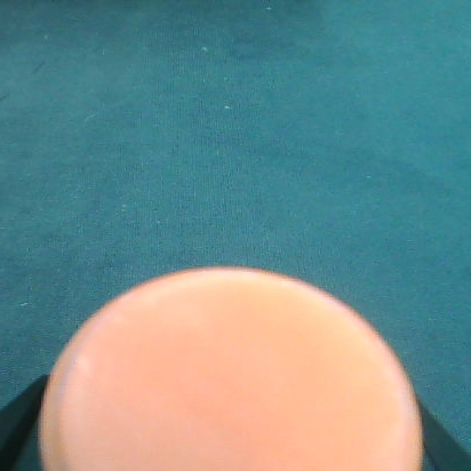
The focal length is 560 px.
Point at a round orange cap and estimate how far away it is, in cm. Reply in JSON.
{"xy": [231, 401], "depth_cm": 7.7}
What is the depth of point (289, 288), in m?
0.093
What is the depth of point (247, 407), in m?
0.077
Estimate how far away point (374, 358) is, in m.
0.083
